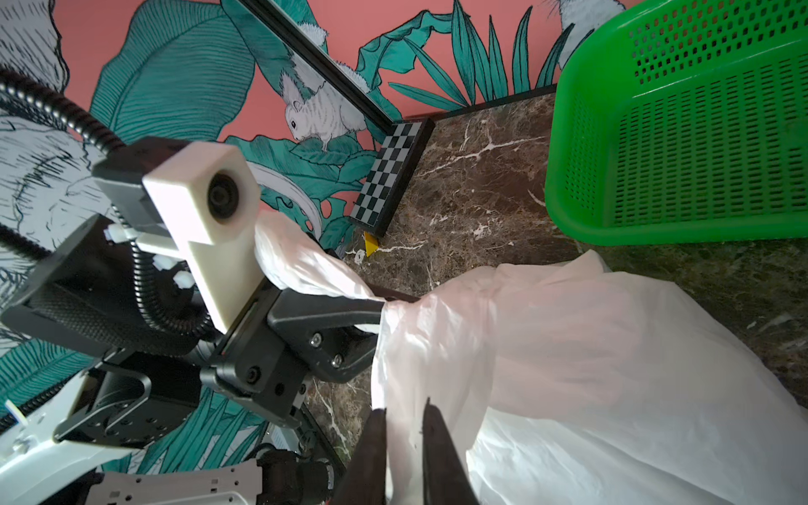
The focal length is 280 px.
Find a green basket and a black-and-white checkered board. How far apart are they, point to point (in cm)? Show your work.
Green basket: pixel (680, 142), depth: about 32.7 cm
Black-and-white checkered board: pixel (394, 165), depth: about 68.5 cm
Offset across the image: about 34.9 cm
Depth offset = 68.5 - 32.7 = 35.8 cm
Total distance = sqrt(offset across the image^2 + depth offset^2) = sqrt(34.9^2 + 35.8^2) = 50.0 cm
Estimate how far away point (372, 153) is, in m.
0.83
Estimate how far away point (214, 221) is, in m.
0.11
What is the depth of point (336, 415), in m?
0.58
